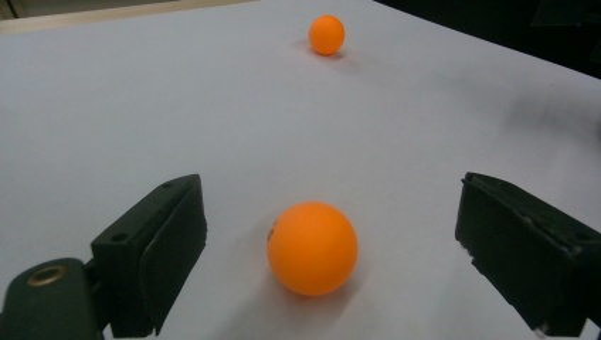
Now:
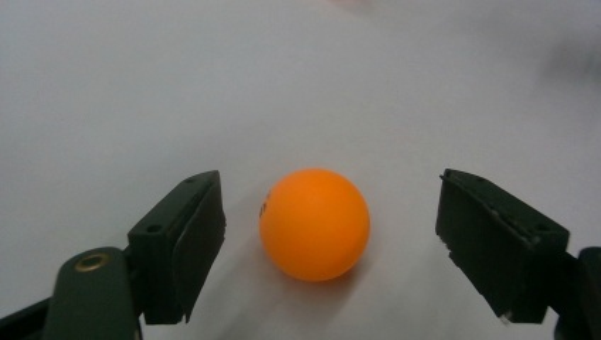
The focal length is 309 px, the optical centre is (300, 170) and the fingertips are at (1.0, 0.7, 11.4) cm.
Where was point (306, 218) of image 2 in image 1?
[306, 239]
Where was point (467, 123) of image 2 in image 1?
[444, 164]
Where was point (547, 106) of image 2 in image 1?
[513, 149]
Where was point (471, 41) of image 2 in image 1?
[445, 95]
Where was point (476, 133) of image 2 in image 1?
[453, 173]
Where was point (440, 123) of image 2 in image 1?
[420, 165]
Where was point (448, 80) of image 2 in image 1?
[427, 127]
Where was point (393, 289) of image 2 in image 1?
[381, 306]
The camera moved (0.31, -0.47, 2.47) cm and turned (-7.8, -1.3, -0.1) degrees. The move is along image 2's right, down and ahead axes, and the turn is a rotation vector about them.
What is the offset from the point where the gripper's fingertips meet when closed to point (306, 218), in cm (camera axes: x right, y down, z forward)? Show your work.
Same point in image 1: (306, 239)
Lens distortion: small
Corrected for the turn = (306, 239) rotated by (7.8, 1.3, 0.1) degrees = (313, 196)
Parallax in y = 196 − 218 = -22 px
Pixels from centre = 196 − 170 = 26 px
Depth = (focal length × move down − pixels from centre × move ahead) ÷ parallax = (309 × (-0.47) − 26 × 2.47) ÷ (-22) = (-145.23 − 64.22) ÷ (-22) = -209.45 ÷ (-22) = 9.5 cm
Right of the camera = (x − centre x) × depth ÷ focal length = (306 − 300) × 9.5 ÷ 309 = 0.2 cm
Down from the camera = (y − centre y) × depth ÷ focal length = (218 − 170) × 9.5 ÷ 309 = 1.5 cm
Offset = (right, down, depth) − fingertips = (0.2, 1.5, 9.5) − (1.0, 0.7, 11.4) = (-0.8, 0.8, -1.9) cm
Between the fingers? yes
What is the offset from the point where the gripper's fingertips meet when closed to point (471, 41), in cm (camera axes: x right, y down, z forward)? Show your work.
Same point in image 1: (445, 95)
Lens distortion: small, but the shift is too small to rely on once the turn is undone
Depth by eye ≈ 26.7 cm
Right of the camera = (x − centre x) × depth ÷ focal length = (471 − 300) × 26.7 ÷ 309 = 14.8 cm
Down from the camera = (y − centre y) × depth ÷ focal length = (41 − 170) × 26.7 ÷ 309 = -11.1 cm
Offset = (right, down, depth) − fingertips = (14.8, -11.1, 26.7) − (1.0, 0.7, 11.4) = (13.8, -11.8, 15.3) cm
Between the fingers? no
